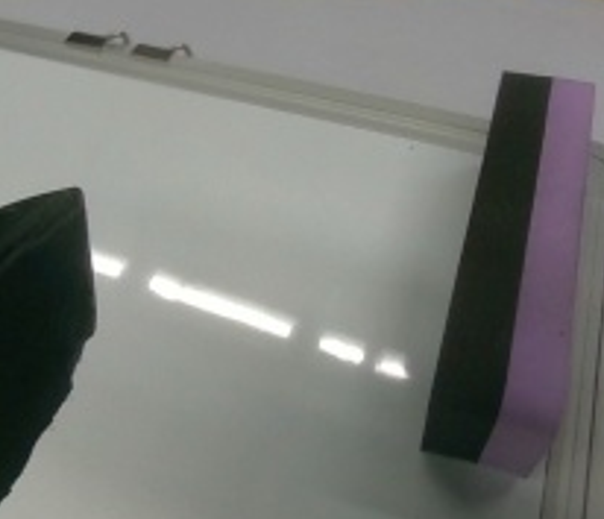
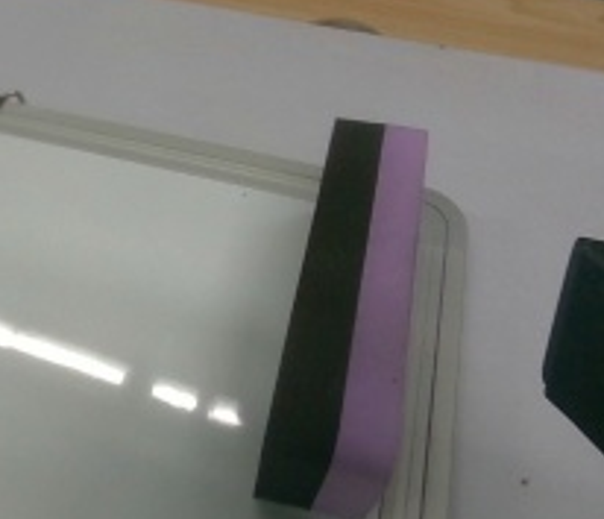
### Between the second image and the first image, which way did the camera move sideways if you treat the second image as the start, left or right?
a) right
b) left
b

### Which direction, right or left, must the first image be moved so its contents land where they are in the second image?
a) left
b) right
a

